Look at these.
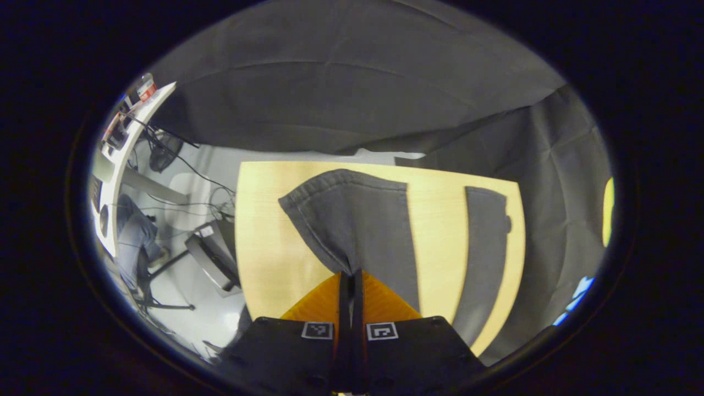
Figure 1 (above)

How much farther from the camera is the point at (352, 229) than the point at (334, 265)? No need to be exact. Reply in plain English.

It's 3 centimetres farther away.

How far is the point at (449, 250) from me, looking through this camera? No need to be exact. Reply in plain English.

Its depth is about 29 centimetres.

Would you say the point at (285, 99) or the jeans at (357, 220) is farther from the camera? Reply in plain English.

It's the point at (285, 99).

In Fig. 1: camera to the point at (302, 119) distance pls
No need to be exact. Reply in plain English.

Somewhere near 79 centimetres.

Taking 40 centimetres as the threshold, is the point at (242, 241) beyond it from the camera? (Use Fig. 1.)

No.

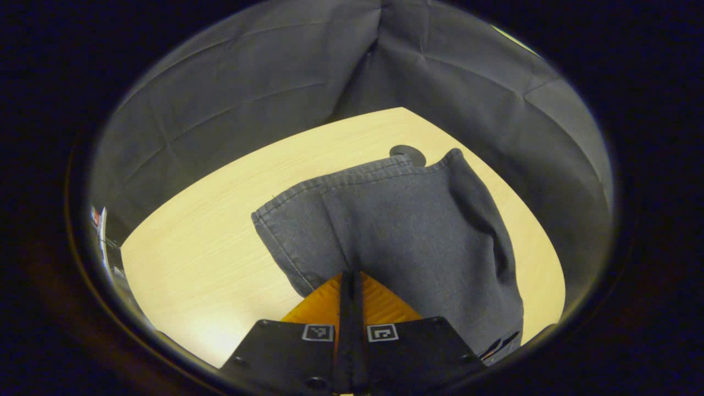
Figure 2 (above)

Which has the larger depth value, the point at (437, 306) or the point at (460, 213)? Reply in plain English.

It's the point at (460, 213).

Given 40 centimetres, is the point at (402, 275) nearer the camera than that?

Yes.

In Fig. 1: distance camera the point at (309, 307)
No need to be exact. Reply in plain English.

It's about 8 centimetres away.

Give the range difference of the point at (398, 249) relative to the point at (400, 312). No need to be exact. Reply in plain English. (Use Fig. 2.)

The point at (398, 249) is farther by 10 centimetres.

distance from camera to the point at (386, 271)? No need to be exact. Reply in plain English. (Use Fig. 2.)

The point at (386, 271) sits about 16 centimetres away.

